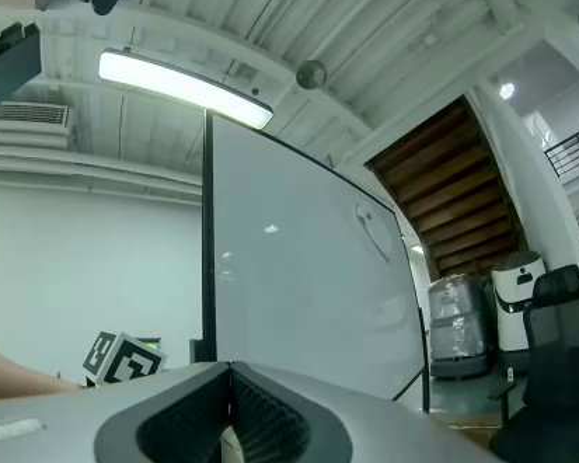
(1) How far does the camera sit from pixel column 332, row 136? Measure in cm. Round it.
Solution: Estimated at 218cm.
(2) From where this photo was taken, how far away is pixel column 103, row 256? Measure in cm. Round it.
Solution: 143cm from the camera.
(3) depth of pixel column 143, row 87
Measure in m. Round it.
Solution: It's about 0.98m away.
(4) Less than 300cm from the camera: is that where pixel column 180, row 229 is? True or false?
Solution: True
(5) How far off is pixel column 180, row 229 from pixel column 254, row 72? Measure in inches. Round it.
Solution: Best guess: 64in.
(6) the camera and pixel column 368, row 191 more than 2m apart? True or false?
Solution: True
